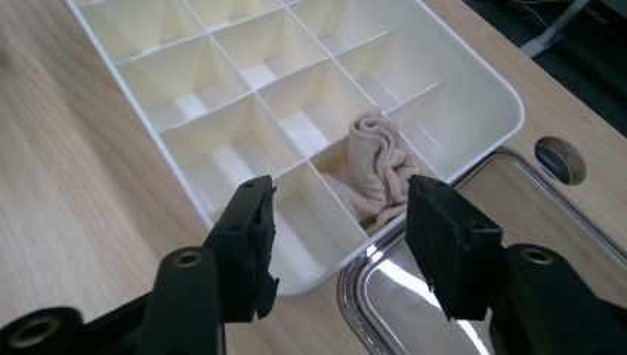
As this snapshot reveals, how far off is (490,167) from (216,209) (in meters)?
0.22

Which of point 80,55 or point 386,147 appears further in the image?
point 80,55

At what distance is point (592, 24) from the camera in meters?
1.49

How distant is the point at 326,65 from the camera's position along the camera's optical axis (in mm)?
231

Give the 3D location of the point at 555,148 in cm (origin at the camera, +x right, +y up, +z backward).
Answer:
(22.6, 2.7, -29.7)

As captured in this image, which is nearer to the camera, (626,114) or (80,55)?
(80,55)

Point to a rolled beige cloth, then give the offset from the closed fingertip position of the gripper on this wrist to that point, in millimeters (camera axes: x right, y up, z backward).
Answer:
(377, 167), offset (31, 12, -86)

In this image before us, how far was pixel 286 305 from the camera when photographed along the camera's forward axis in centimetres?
19.9

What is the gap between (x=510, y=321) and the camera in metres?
0.07

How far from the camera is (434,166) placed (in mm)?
253

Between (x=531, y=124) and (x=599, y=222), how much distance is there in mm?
98

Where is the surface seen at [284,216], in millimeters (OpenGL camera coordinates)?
(-19, -27, -220)

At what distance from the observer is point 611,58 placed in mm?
1422

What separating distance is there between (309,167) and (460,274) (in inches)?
4.96

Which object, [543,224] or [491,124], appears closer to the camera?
[491,124]

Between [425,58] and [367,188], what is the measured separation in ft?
0.38

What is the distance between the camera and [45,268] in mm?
186

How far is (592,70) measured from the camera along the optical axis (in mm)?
1371
